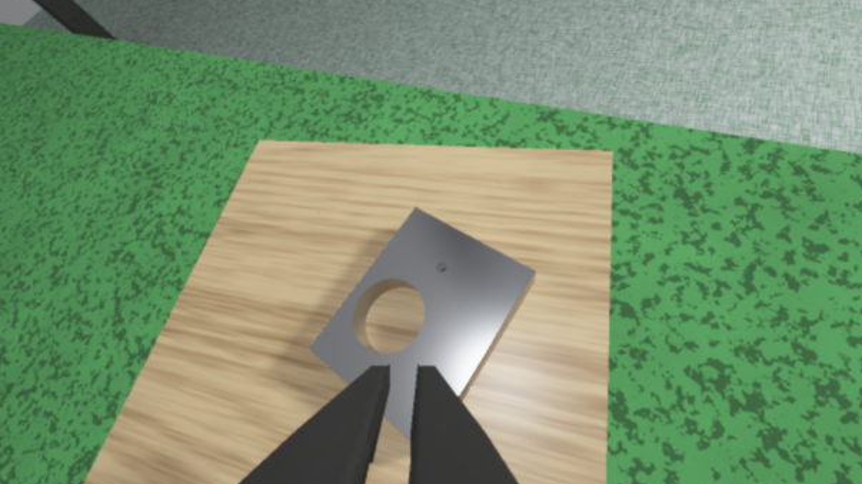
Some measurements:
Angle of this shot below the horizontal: 62°
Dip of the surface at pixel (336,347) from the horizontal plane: 0°
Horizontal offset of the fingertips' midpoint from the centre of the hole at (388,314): 1.7 in
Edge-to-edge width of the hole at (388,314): 1.5 in
